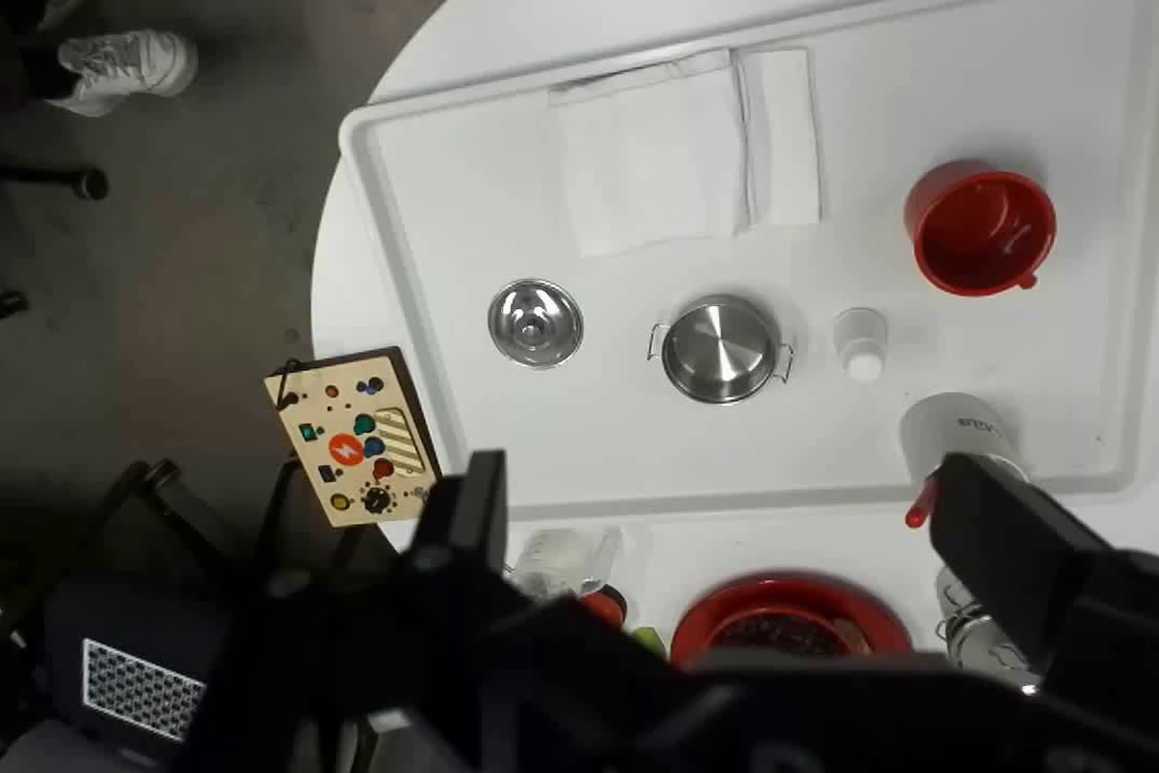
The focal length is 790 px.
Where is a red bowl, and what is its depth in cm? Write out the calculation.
Location: (775, 610)
Opposite edges: (680, 620), (892, 609)
Apparent size = sqrt((892 - 680)^2 + (620 - 609)^2) = 212 px
True size: about 22.3 cm
Depth = focal length * true size / apparent size = 790 * 22.3 / 212 = 83.1 cm
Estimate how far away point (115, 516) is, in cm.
206.7
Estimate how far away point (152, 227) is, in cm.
162.2
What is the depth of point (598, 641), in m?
0.092
